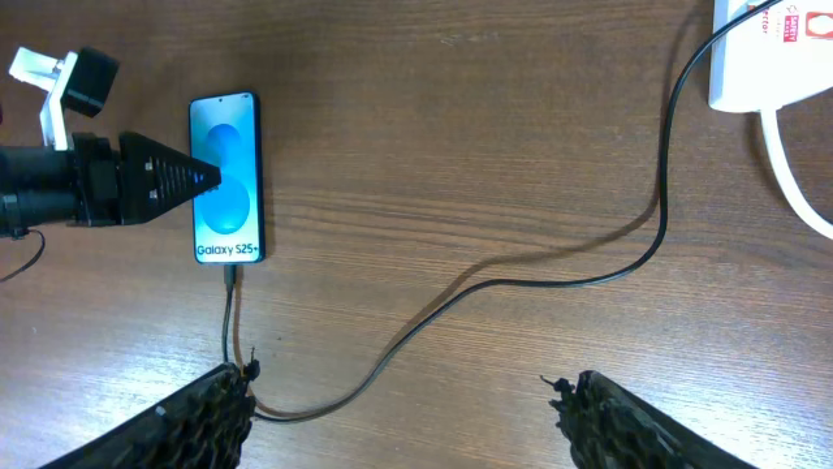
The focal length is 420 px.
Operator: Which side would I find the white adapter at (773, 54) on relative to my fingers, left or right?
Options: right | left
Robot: right
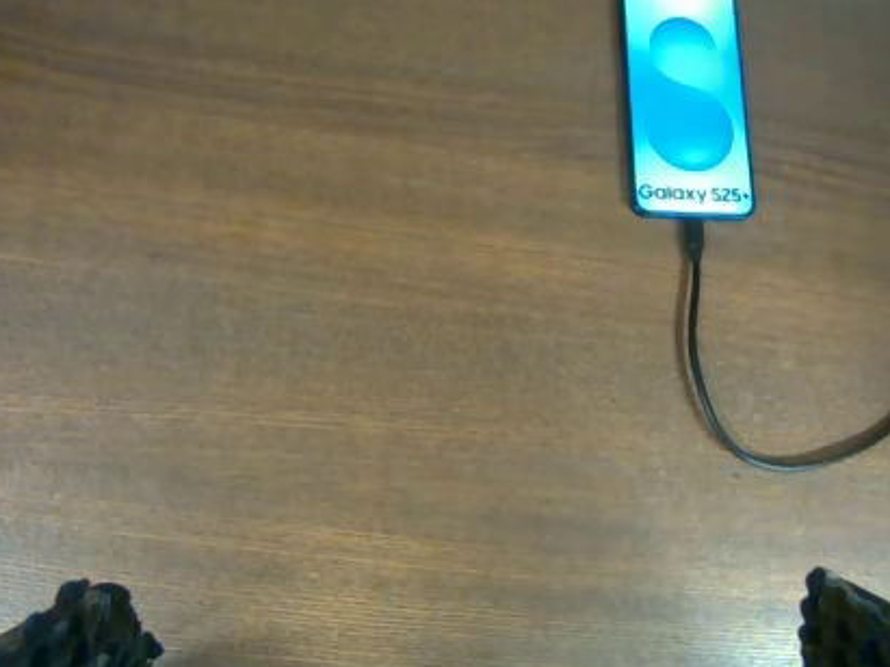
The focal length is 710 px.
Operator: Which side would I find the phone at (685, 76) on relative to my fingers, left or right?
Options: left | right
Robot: right
